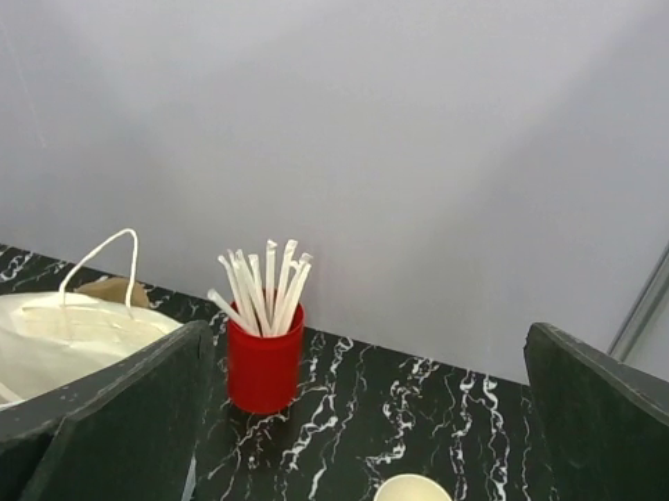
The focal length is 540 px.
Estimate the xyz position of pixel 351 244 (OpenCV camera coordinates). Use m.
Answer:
(0.027, -0.009, 0.856)

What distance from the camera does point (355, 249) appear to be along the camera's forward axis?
859 mm

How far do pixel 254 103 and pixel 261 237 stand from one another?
0.724 ft

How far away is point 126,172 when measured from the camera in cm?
89.4

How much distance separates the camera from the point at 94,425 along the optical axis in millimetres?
89

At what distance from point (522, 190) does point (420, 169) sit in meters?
0.145

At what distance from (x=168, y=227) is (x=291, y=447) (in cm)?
42.0

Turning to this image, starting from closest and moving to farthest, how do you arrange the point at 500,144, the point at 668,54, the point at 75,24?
the point at 668,54 < the point at 500,144 < the point at 75,24

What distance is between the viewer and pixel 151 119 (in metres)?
0.829

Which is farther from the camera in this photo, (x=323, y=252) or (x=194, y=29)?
(x=323, y=252)

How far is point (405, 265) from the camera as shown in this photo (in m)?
0.850

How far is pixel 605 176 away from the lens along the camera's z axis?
2.276ft

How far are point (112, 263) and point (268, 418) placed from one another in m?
0.437

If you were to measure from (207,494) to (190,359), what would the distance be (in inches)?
25.12

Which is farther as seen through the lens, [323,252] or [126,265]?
[126,265]

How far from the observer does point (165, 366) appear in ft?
0.385

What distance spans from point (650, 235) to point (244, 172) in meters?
0.592

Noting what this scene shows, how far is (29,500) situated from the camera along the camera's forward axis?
0.239 feet

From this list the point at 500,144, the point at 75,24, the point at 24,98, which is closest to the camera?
the point at 500,144

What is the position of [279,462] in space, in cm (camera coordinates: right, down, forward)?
(-7.5, 29.0, 73.8)

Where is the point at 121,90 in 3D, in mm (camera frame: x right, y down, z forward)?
(-310, -233, 817)

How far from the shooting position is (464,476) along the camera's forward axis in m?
0.747

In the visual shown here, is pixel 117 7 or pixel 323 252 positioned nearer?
pixel 117 7
